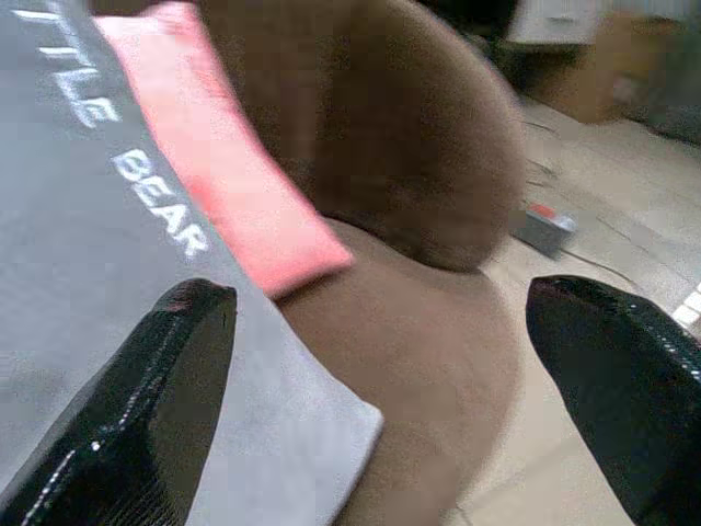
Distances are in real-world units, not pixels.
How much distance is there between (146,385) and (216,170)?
0.423m

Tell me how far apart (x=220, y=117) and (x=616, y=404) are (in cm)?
49.9

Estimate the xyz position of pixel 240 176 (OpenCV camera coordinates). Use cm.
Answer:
(-11.6, -8.8, 47.4)

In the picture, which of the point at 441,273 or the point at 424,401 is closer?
the point at 424,401

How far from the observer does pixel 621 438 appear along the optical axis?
7.4cm

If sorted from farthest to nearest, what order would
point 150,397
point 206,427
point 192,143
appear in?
point 192,143
point 206,427
point 150,397

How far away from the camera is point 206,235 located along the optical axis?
0.858 ft

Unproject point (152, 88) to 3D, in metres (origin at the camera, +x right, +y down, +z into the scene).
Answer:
(-0.200, -0.175, 0.453)

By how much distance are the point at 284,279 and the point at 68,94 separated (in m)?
0.285

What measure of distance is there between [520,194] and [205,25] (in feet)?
1.541

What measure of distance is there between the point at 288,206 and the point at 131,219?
0.288 metres

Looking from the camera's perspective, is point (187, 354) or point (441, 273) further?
point (441, 273)

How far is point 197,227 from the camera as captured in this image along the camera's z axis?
0.257 m

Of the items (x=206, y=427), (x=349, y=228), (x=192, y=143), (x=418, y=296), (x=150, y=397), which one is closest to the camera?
(x=150, y=397)

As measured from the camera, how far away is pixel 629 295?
82 millimetres

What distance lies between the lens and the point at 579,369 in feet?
0.279

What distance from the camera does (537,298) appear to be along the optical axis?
3.98 inches

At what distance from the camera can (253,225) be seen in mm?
457

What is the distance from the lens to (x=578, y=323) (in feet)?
0.278

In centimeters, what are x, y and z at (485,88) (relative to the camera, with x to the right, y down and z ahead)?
(17.6, -22.1, 57.4)

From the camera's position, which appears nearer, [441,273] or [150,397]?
[150,397]

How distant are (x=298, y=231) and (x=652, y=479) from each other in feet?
1.455

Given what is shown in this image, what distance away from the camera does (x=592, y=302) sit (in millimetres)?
82
